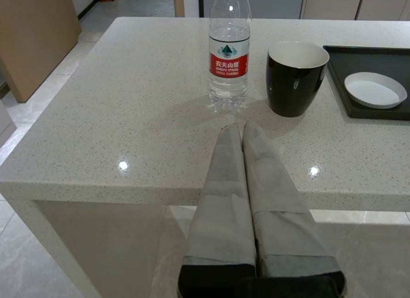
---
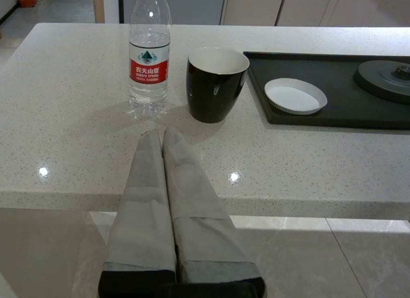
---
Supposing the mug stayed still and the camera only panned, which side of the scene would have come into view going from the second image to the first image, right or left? left
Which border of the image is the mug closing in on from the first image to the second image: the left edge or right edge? left edge
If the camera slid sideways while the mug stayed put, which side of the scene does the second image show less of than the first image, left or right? left
